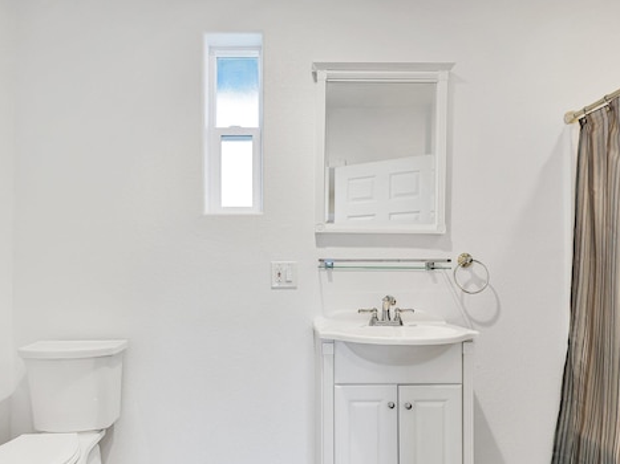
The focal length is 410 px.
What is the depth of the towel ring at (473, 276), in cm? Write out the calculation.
Edges: (468, 253), (468, 294)
Real size ≈ 18.7 cm
Size in the image = 294 - 253 = 41 px
Depth = focal length * real size / size in the image = 410 * 18.7 / 41 = 187.0 cm
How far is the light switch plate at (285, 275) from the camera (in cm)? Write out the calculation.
Edges: (283, 261), (283, 289)
Real size ≈ 12.4 cm
Size in the image = 289 - 261 = 28 px
Depth = focal length * real size / size in the image = 410 * 12.4 / 28 = 181.6 cm
